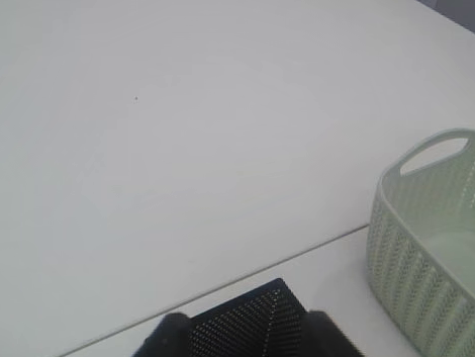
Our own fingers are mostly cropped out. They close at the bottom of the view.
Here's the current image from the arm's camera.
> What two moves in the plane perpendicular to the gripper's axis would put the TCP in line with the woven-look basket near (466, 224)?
It's 18.3 centimetres right and 8.0 centimetres down.
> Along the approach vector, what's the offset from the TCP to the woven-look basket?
Roughly 28.0 centimetres ahead of the tips.
